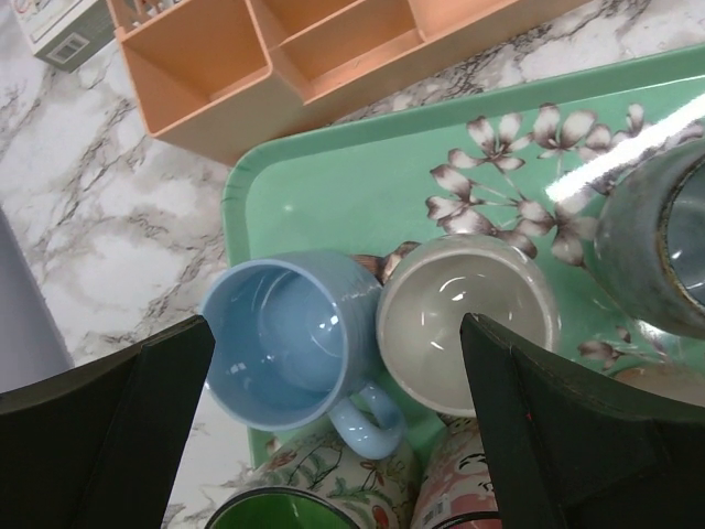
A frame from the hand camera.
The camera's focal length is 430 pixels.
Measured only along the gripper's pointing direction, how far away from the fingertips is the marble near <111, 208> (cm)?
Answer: 19.0 centimetres
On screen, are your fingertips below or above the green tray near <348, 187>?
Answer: below
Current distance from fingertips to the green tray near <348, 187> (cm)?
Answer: 17.0 centimetres
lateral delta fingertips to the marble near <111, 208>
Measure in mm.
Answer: left by 196 millimetres
